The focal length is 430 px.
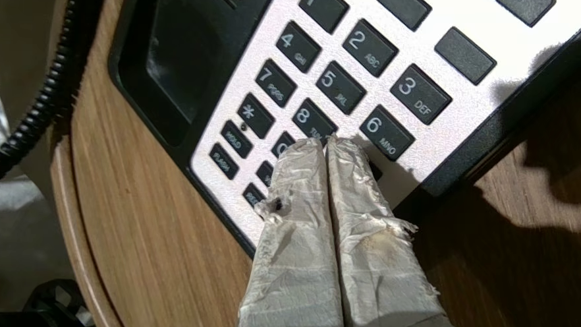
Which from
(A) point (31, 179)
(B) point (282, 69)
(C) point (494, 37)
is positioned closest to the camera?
(C) point (494, 37)

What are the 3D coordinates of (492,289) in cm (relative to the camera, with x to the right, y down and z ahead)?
(7.4, 4.6, 15.4)

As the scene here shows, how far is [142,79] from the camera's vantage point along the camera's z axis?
21.1cm

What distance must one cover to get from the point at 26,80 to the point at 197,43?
361mm

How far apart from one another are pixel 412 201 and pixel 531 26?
0.061 metres

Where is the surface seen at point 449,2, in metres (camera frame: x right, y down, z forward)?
(0.046, -0.047, 0.125)

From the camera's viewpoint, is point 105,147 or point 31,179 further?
point 31,179

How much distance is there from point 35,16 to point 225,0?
1.220 feet

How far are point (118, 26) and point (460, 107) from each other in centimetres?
16.5

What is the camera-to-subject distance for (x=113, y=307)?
29.7 cm

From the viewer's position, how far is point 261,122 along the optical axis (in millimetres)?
170

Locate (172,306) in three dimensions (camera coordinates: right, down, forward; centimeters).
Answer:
(-7.5, 9.0, 26.2)

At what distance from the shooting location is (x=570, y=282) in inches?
5.52

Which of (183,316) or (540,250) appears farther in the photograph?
(183,316)

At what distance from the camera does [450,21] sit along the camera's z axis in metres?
0.126

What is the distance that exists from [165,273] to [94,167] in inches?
3.57

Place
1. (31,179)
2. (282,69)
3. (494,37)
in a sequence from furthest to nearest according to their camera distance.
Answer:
(31,179) > (282,69) > (494,37)

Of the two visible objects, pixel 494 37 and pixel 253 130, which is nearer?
pixel 494 37

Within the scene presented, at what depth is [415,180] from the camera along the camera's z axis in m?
0.139

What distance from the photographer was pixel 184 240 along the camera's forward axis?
24.8 cm

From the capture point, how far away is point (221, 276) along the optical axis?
23.5 centimetres

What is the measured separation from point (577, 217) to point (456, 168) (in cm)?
4.5

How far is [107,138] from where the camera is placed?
277 mm
